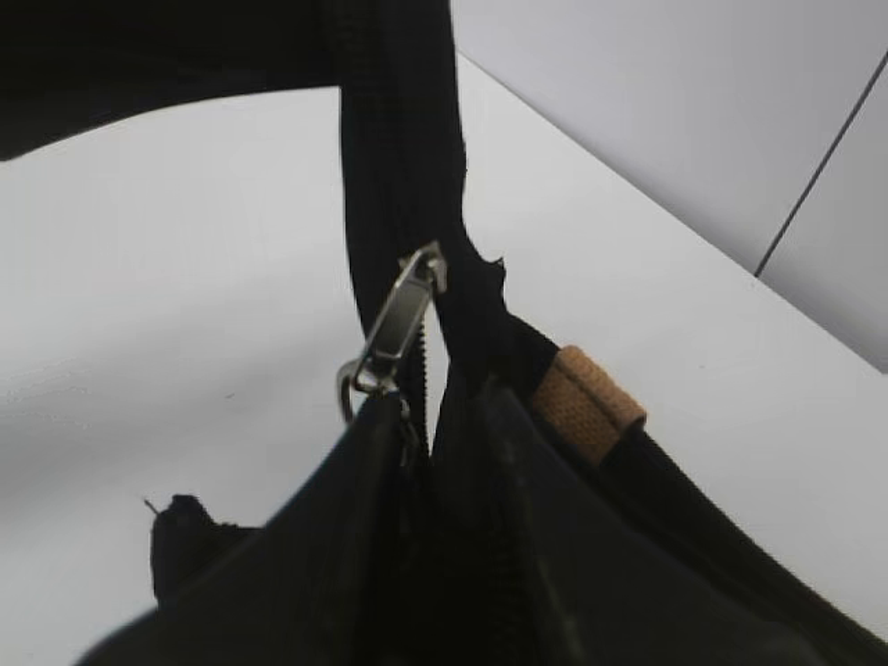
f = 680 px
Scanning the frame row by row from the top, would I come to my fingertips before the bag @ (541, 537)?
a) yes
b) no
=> a
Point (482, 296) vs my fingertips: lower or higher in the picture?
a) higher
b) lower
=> a
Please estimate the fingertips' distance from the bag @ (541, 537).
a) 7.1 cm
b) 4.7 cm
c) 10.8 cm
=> b
